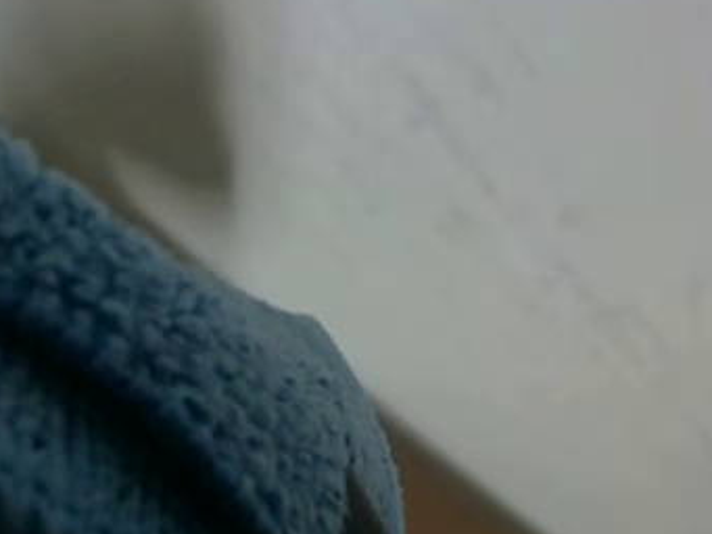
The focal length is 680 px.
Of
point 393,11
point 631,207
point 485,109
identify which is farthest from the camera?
point 631,207

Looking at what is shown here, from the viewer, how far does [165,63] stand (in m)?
0.253

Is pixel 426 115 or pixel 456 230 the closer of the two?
pixel 426 115

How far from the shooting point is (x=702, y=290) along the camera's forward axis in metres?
0.297

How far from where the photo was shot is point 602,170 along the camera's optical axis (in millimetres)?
261

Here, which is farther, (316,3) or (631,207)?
(631,207)

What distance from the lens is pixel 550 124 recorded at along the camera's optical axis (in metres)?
0.249

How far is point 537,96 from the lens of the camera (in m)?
0.241

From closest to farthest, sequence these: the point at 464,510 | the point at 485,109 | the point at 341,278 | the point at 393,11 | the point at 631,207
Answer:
the point at 393,11, the point at 485,109, the point at 631,207, the point at 341,278, the point at 464,510

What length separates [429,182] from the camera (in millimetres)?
278

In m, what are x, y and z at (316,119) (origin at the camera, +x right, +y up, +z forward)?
(-0.016, 0.057, 0.263)

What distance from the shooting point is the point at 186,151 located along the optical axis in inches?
11.31

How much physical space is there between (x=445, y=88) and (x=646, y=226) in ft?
0.328

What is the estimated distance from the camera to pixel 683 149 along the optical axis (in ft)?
0.814

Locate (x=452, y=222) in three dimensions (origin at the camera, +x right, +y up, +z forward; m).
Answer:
(0.039, 0.019, 0.292)

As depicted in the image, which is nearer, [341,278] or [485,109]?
[485,109]

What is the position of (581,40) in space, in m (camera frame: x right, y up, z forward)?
(0.071, 0.073, 0.223)

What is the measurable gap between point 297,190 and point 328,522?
232mm

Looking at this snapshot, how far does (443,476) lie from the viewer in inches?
17.96

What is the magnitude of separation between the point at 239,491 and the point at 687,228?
0.832ft

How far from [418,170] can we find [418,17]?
0.066 metres

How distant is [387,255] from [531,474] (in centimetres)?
21.6

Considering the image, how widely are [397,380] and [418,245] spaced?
4.55 inches
